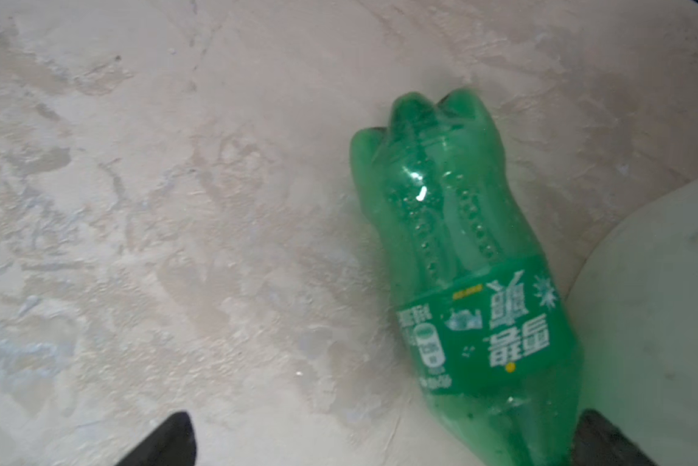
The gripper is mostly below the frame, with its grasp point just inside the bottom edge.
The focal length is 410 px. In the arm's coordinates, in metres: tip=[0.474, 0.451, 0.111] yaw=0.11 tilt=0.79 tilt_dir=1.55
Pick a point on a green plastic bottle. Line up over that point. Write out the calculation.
Green plastic bottle: at (490, 341)
Where the gripper would land: (352, 406)
Error right in the picture ≈ 0.039 m
Error up in the picture ≈ 0.023 m
Picture right, in the arm's axes = (cos(yaw), sin(yaw)) = (cos(0.11), sin(0.11)) = (0.994, 0.110)
Picture up, in the arm's axes = (-sin(yaw), cos(yaw)) = (-0.110, 0.994)
Move = error right × picture right + error up × picture up = 0.039 × (0.994, 0.110) + 0.023 × (-0.110, 0.994) = (0.036, 0.027) m
Goal = tip + move = (0.474, 0.451) + (0.036, 0.027) = (0.510, 0.478) m
Length of the move = √(0.036² + 0.027²) = 0.045 m
Already lined up (within 0.02 m)? 0.045 ≥ 0.02, so no
